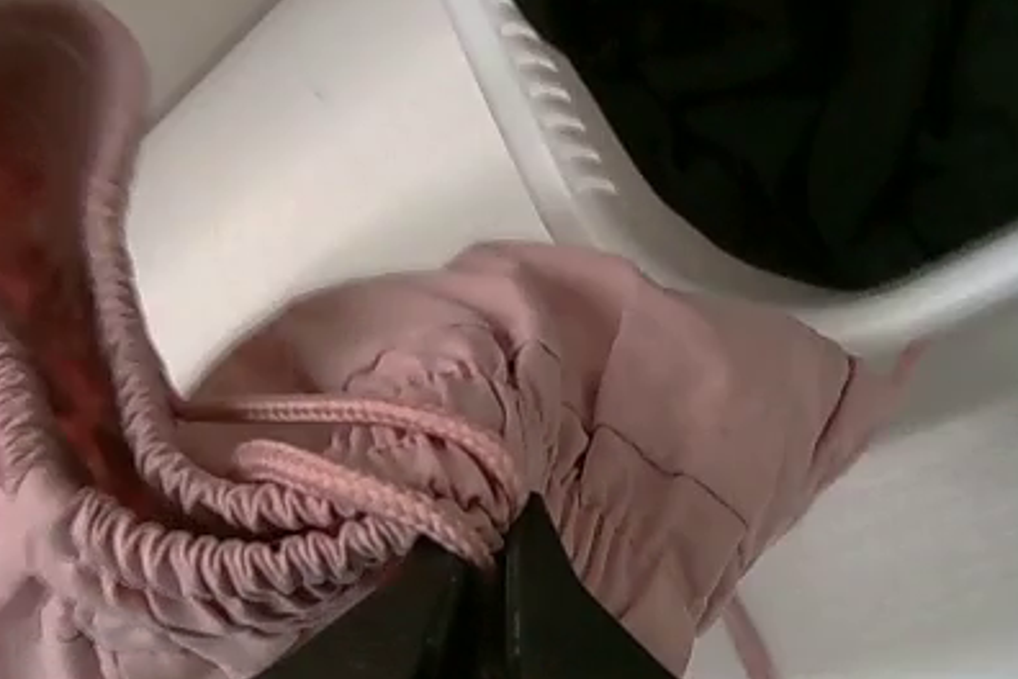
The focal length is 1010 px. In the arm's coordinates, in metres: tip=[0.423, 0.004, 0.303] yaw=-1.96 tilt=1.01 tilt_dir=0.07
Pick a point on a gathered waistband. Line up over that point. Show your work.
Gathered waistband: pixel (361, 510)
Spot straight below the gripper: (498, 508)
Offset right in the picture: about 0.001 m
Offset up in the picture: about 0.003 m
Picture right, in the arm's axes = (cos(yaw), sin(yaw)) = (cos(-1.96), sin(-1.96)) = (-0.379, -0.925)
Picture up, in the arm's axes = (-sin(yaw), cos(yaw)) = (0.925, -0.379)
Move = offset right * picture right + offset up * picture up = 0.001 * (-0.379, -0.925) + 0.003 * (0.925, -0.379) = (0.002, -0.002) m
Goal = tip + move = (0.423, 0.004) + (0.002, -0.002) = (0.425, 0.002) m
Distance to move = sqrt(0.002^2 + (-0.002)^2) = 0.003 m
Lined up to begin with (within 0.02 m)? 0.003 < 0.02, so yes
